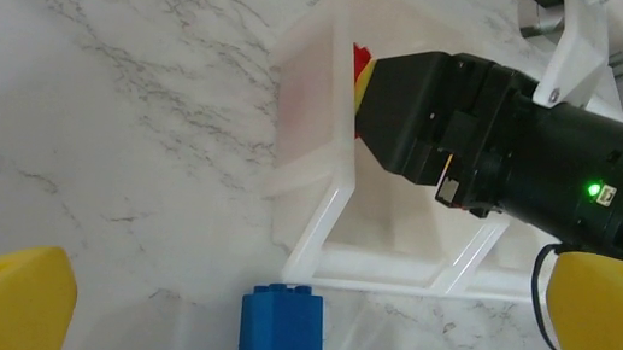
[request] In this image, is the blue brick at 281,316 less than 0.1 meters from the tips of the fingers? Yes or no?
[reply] no
